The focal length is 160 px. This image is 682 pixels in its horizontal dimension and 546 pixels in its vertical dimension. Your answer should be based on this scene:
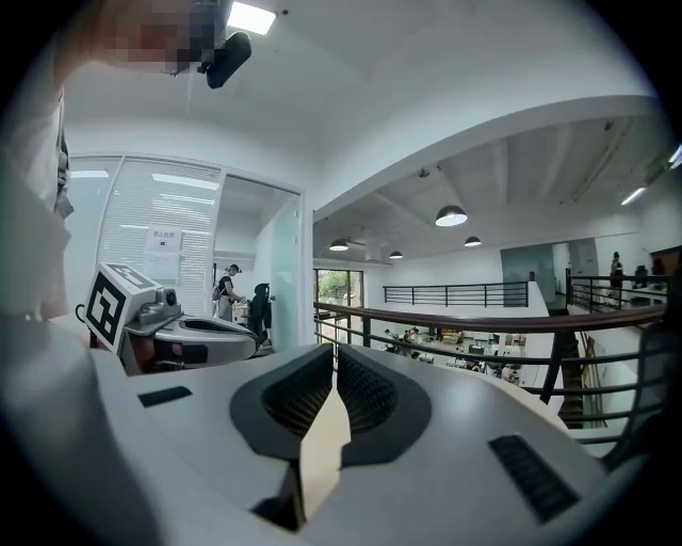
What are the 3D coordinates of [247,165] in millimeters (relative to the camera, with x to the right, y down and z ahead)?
(-1040, -1176, 1502)

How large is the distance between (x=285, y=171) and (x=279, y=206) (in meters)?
0.504

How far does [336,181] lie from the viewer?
178.0 cm

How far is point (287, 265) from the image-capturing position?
7.002 feet

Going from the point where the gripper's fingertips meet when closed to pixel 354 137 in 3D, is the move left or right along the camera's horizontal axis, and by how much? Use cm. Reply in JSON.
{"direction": "right", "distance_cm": 18.0}

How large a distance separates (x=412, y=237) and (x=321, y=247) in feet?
13.873

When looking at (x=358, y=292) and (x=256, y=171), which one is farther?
(x=358, y=292)

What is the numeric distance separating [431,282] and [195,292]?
24.459ft

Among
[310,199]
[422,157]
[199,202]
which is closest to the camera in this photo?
[422,157]

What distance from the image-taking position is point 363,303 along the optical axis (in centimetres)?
746.2

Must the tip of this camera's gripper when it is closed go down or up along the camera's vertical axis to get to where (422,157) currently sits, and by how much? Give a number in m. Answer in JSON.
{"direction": "up", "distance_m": 0.942}

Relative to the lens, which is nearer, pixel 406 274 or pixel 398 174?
pixel 398 174

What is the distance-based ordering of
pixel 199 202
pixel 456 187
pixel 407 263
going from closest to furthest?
pixel 199 202
pixel 456 187
pixel 407 263

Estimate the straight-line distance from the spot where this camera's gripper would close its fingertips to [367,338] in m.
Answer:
1.439

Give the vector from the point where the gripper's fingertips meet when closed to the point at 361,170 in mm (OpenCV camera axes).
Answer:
(229, -1047, 1353)

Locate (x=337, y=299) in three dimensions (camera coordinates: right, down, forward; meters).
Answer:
(-0.097, 1.270, 6.837)

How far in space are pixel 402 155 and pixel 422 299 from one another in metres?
6.892

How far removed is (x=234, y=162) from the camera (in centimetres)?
140.8

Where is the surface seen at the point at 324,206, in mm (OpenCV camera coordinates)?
(-189, -794, 1946)

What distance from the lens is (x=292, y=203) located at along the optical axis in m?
2.083

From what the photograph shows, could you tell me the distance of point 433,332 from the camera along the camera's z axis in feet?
28.496

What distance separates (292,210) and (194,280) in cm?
144.9

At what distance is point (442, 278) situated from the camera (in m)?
6.075

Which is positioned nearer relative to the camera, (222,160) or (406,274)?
(222,160)

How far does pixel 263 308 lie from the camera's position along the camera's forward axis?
234.2 cm

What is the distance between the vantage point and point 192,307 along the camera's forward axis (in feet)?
3.720

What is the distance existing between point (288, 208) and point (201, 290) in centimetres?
152.9
